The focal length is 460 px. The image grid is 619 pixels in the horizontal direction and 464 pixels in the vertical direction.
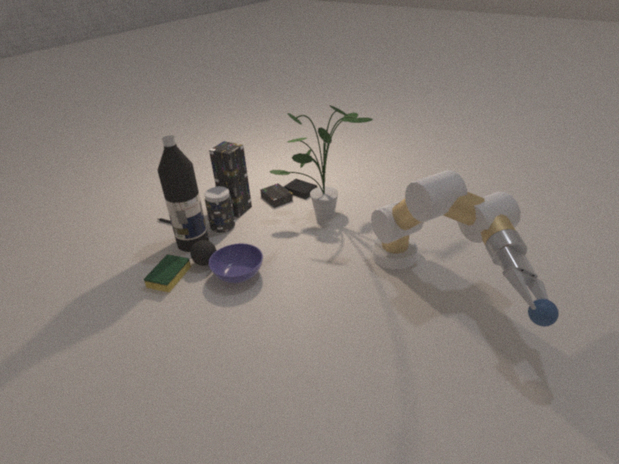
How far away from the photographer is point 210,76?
2.62 metres

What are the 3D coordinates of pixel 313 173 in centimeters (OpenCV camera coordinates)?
(1.5, -20.2, 157.7)

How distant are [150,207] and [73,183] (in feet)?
1.24

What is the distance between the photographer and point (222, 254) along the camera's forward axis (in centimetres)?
116.7

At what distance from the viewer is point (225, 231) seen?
4.257 ft

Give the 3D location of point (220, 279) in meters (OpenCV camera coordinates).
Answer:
(-0.214, 0.115, 1.102)

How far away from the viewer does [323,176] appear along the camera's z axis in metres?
1.28

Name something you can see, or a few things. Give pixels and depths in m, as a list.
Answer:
- sponge [167,273]: 1.118 m
- ball [543,312]: 0.776 m
- box [232,174]: 1.280 m

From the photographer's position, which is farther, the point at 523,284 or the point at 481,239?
the point at 481,239

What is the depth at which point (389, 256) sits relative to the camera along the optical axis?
112.2 cm

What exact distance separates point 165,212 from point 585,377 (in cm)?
116.3

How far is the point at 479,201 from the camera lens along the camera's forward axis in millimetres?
938

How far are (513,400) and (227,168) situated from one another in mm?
891

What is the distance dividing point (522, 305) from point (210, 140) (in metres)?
1.33

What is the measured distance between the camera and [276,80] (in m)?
2.50

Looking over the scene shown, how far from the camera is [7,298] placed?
111.4 centimetres

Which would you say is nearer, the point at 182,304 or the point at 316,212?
the point at 182,304

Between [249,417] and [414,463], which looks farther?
[249,417]
